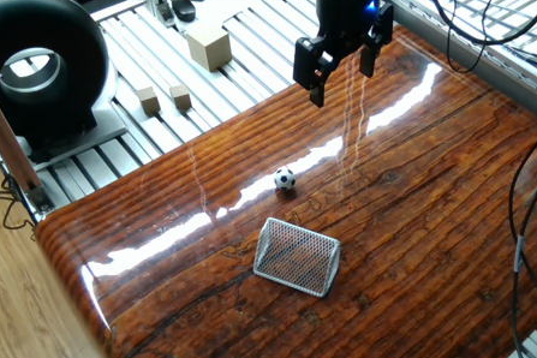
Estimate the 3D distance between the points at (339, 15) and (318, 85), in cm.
10.2
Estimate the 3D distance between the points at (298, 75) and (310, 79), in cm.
1.9
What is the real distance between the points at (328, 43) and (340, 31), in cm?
2.0
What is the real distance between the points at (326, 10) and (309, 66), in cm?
6.6
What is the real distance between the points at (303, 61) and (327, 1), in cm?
7.4
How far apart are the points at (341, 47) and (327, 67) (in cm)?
3.0
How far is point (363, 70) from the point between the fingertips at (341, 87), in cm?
4.4
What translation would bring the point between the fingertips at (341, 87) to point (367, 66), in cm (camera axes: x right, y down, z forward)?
3.4, -2.9, 0.7
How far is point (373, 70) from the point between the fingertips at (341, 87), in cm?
4.9
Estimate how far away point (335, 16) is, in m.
0.620
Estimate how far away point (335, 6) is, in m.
0.611
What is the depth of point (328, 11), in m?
0.621
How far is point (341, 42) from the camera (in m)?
0.659
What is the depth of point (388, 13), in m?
0.690
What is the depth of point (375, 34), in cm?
73.1
